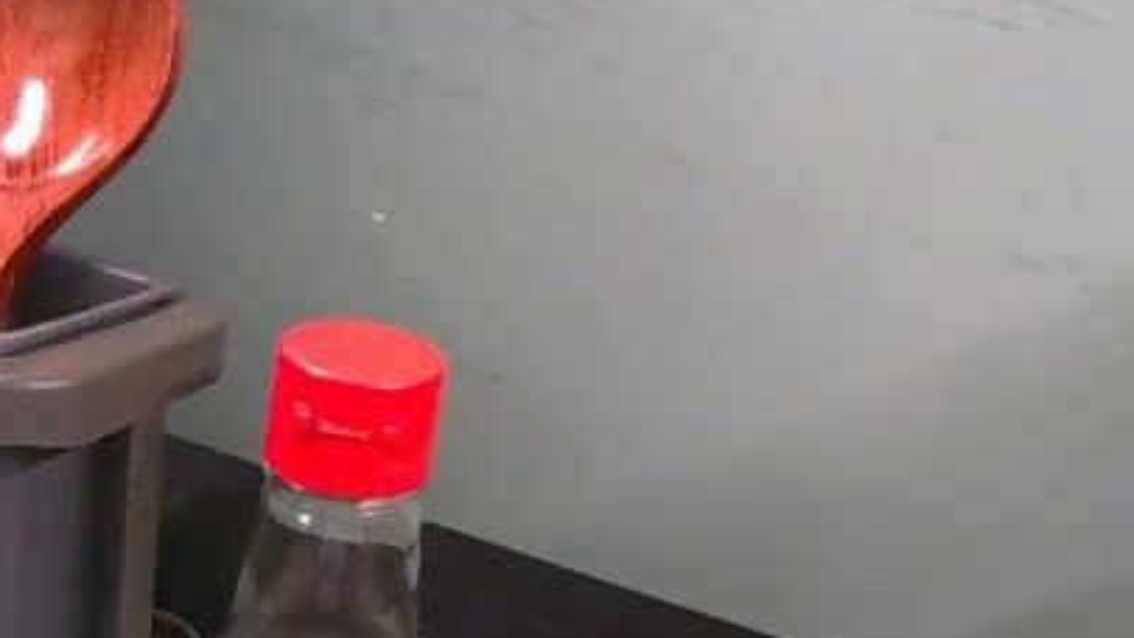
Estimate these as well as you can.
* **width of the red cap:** 2.8 centimeters.
